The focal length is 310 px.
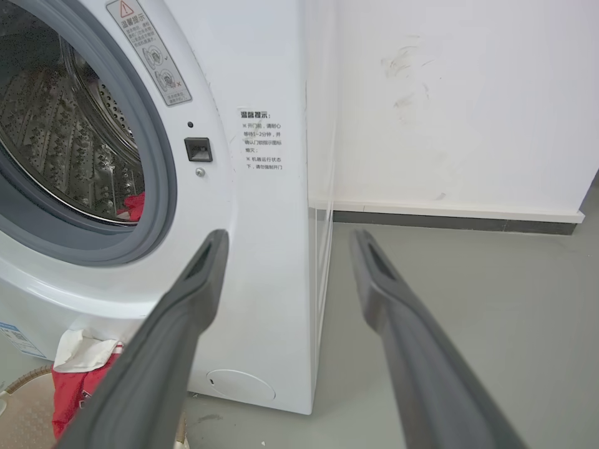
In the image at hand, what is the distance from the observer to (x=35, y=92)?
1.639ft

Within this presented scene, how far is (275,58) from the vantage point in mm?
204

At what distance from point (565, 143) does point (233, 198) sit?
87.8 centimetres

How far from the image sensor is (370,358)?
0.627m

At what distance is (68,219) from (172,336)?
1.672ft

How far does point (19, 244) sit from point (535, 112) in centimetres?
105.2

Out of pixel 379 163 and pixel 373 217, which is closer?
pixel 379 163

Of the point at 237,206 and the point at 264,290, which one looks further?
the point at 264,290

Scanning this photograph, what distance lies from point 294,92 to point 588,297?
88.0cm

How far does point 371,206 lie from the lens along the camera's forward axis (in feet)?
3.123

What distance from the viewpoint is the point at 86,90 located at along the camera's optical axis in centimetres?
62.4

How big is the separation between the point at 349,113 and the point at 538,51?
0.424 m

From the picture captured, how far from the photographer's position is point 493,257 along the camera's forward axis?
2.774 feet

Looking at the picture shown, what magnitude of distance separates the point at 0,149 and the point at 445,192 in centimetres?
97.2

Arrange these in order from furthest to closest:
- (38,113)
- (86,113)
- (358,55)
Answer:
(358,55)
(86,113)
(38,113)

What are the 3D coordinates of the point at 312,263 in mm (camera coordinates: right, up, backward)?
(13, -41, -329)

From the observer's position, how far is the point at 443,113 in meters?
0.771

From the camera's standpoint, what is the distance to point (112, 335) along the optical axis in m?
0.466

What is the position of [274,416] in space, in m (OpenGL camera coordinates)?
(-0.044, -0.339, -0.541)

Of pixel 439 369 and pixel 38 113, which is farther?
pixel 38 113

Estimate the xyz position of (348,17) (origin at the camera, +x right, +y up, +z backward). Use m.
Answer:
(0.110, 0.469, -0.690)

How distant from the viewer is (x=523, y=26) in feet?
2.120

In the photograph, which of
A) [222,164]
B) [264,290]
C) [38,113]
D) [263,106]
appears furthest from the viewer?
[38,113]
